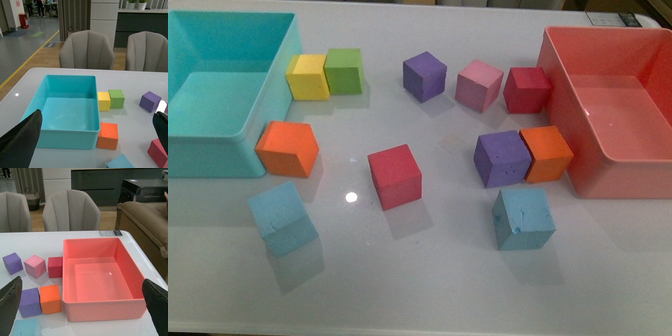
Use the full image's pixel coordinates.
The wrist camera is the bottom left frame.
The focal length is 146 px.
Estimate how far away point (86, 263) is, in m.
0.657
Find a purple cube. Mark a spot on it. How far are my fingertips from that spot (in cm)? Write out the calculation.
Where the fingertips would meet: at (81, 282), depth ≈ 10.0 cm
Purple cube: at (30, 301), depth ≈ 42.0 cm
Forward = object depth − fingertip depth = 42.0 − 10.0 = 32.0 cm
Right of the fingertips ≈ -12.3 cm
Down from the fingertips ≈ 12.8 cm
Distance = √(forward² + right² + down²) = √(32.0² + (-12.3)² + 12.8²) = 36.6 cm
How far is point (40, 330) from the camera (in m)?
0.415
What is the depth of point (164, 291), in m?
0.084
